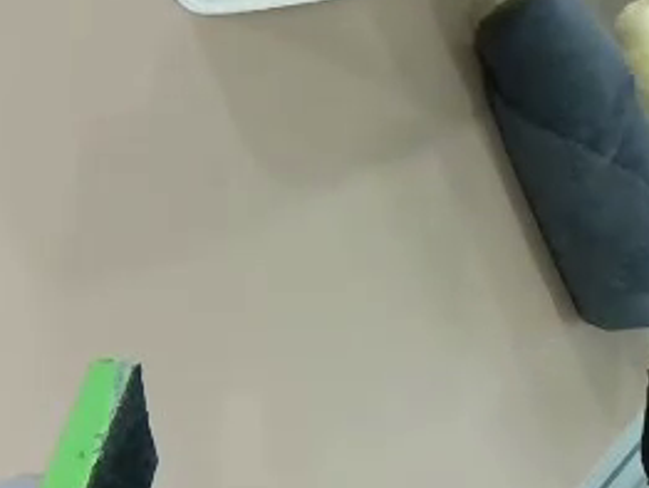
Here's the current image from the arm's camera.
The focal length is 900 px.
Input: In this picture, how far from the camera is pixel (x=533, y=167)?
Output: It's roughly 524 millimetres from the lens.
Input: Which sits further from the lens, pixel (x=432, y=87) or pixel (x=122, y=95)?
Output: I think pixel (x=432, y=87).
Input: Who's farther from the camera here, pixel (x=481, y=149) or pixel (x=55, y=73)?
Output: Pixel (x=481, y=149) is farther.
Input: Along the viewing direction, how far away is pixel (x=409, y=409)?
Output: That's 445 millimetres.
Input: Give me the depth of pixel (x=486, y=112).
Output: It's about 553 millimetres away.
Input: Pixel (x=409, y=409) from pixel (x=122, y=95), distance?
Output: It comes to 206 millimetres.
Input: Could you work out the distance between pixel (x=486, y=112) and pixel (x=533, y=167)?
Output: approx 53 millimetres
